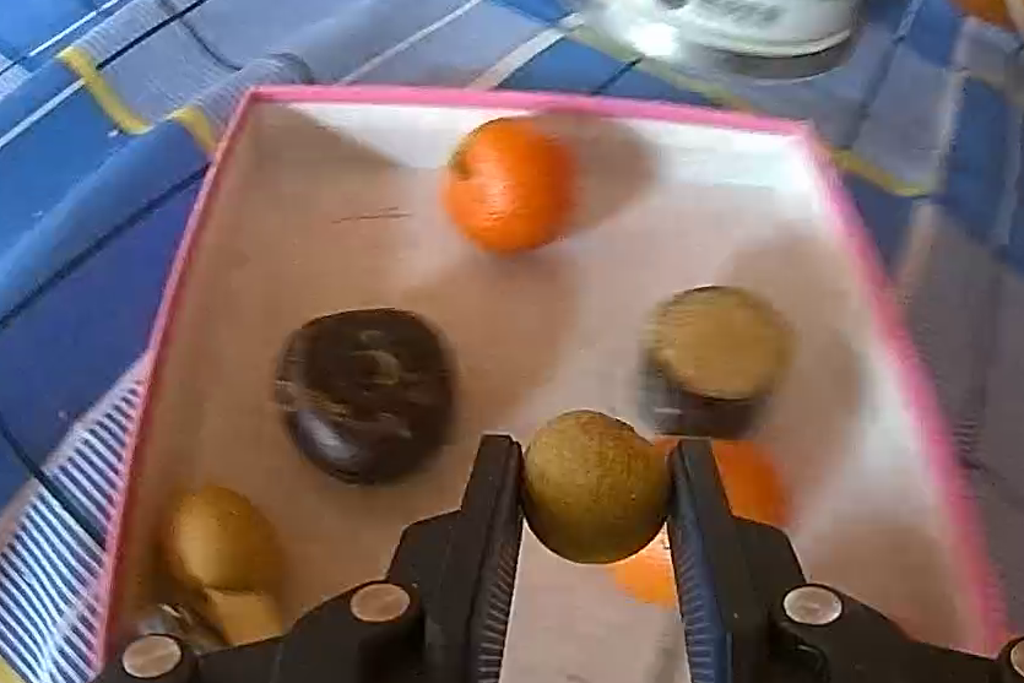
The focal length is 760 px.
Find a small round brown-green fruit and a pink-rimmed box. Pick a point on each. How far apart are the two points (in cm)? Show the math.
Small round brown-green fruit: at (596, 486), depth ≈ 10.1 cm
Pink-rimmed box: at (890, 314), depth ≈ 19.9 cm
Gap across the image ≈ 8.4 cm
Depth gap = 19.9 − 10.1 = 9.8 cm
Total distance = √(gap across the image² + depth gap²) = √(8.4² + 9.8²) = 12.9 cm
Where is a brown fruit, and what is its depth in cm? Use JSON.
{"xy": [221, 541], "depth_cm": 12.9}
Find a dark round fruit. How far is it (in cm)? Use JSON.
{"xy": [366, 394], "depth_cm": 15.8}
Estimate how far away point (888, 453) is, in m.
0.186
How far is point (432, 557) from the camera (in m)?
0.082
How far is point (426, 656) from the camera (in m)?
0.067
